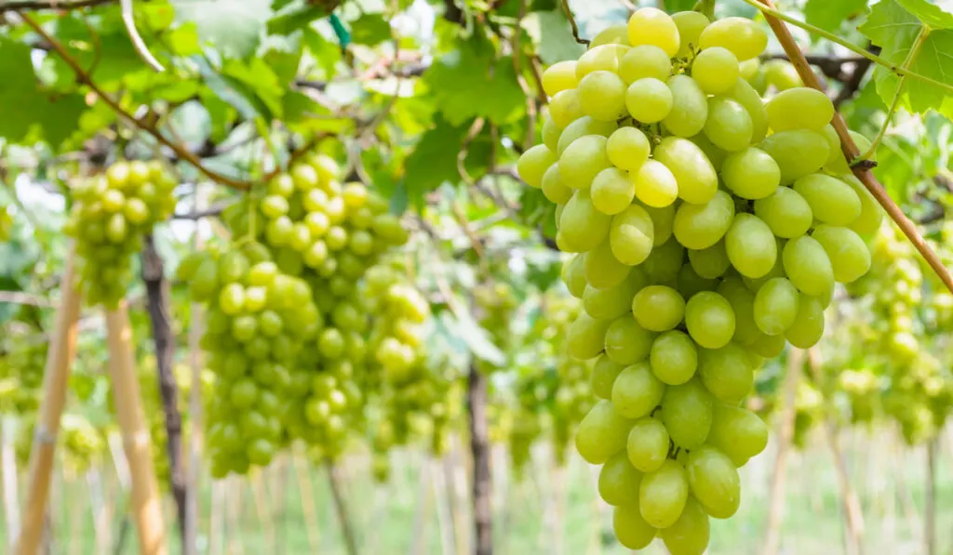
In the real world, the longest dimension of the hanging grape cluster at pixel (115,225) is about 0.15m.
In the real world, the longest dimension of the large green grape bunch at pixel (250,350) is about 0.21m.
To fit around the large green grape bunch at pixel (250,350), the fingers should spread 0.10m.
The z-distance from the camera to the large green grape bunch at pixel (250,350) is 1.19m.
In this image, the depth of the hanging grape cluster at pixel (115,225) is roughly 1.28m.
